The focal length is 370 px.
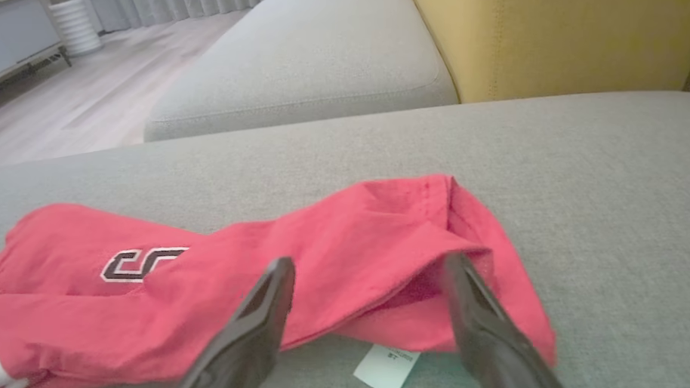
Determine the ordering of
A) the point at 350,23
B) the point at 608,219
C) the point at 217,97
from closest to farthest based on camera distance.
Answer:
the point at 608,219, the point at 217,97, the point at 350,23

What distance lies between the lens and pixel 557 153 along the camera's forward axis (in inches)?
12.36

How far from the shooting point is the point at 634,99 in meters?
0.405

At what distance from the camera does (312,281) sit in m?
0.190

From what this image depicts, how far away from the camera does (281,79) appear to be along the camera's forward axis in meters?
0.668

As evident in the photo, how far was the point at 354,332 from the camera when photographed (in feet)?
0.588

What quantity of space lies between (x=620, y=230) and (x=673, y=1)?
41.4 centimetres

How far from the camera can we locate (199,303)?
191 millimetres

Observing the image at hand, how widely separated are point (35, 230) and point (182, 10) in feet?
12.987

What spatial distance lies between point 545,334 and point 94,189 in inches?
16.66

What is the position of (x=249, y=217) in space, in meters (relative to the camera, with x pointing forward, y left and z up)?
(0.300, 0.076, -0.019)

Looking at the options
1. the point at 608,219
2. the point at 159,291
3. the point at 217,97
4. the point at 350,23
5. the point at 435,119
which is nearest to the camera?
the point at 159,291

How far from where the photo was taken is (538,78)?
1.721 ft

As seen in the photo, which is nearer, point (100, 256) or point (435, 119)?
point (100, 256)

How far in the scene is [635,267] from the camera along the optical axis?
8.19 inches

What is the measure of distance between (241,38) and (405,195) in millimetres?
818

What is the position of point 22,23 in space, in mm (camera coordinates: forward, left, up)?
(2464, 2017, 1067)

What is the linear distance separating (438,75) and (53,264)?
1.938 ft

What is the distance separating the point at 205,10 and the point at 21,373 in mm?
4027

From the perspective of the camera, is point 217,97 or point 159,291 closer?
point 159,291

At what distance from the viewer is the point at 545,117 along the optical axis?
37.7 cm

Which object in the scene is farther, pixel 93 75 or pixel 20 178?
pixel 93 75

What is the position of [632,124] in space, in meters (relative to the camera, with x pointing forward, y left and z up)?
(0.343, -0.272, 0.066)
